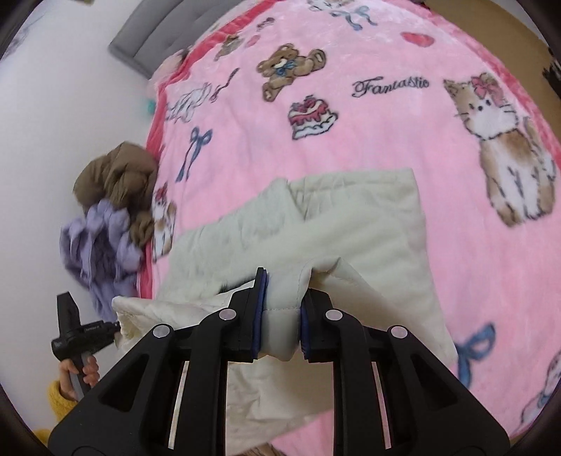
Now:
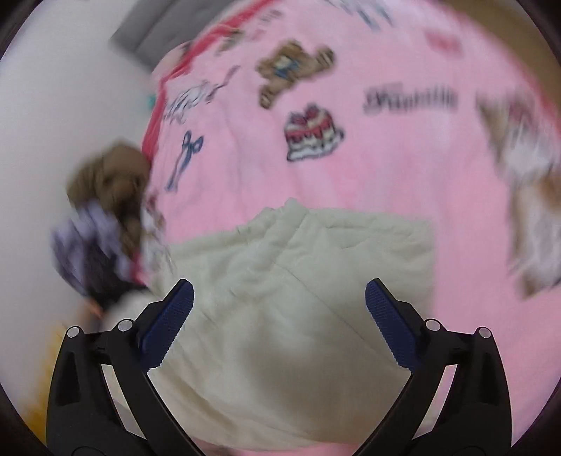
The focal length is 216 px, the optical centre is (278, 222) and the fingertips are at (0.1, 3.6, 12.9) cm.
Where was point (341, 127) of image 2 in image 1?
[335, 111]
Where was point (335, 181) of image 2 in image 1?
[333, 151]
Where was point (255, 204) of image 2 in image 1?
[266, 177]
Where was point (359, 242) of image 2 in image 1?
[354, 193]
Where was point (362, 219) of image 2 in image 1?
[357, 175]
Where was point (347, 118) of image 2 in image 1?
[339, 102]
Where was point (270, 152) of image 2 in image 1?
[276, 134]
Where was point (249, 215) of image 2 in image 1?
[260, 187]
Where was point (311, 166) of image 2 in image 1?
[313, 141]
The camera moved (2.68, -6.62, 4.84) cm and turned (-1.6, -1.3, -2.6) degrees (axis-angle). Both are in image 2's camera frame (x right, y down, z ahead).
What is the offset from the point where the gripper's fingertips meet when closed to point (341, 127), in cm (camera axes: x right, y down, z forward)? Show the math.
Same point in image 1: (335, 111)
Lens distortion: too large to triangulate
Estimated depth ≈ 27.7 cm
Right of the camera ≈ 8.9 cm
Down from the camera ≈ -13.4 cm
From the fingertips = (right, down, depth) − fingertips = (8.9, -13.4, 27.7) − (0.1, 3.6, 12.9) = (8.8, -17.0, 14.8) cm
Between the fingers? no
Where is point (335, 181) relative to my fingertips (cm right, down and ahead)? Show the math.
Same point in image 1: (333, 151)
Lens distortion: too large to triangulate
Estimated depth ≈ 26.7 cm
Right of the camera ≈ 7.3 cm
Down from the camera ≈ -5.2 cm
From the fingertips = (right, down, depth) − fingertips = (7.3, -5.2, 26.7) − (0.1, 3.6, 12.9) = (7.2, -8.8, 13.8) cm
Between the fingers? no
